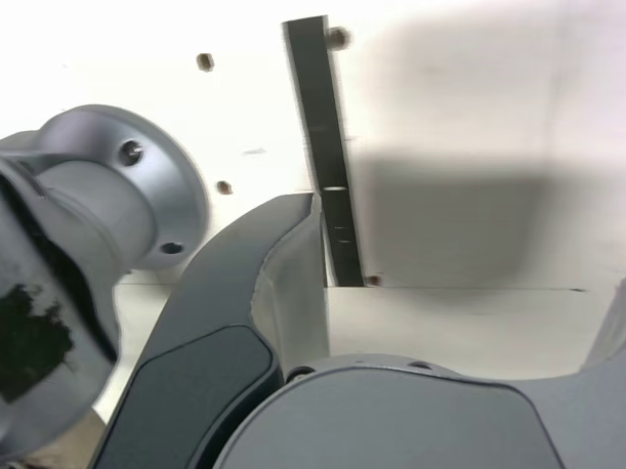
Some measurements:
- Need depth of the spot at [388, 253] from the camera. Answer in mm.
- about 229 mm
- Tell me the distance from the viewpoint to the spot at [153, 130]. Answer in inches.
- about 8 in
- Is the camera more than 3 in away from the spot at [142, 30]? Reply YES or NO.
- YES
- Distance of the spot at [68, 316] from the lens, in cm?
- about 16 cm
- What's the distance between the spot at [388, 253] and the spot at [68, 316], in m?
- about 0.16 m
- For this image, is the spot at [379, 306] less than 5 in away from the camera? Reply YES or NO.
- NO
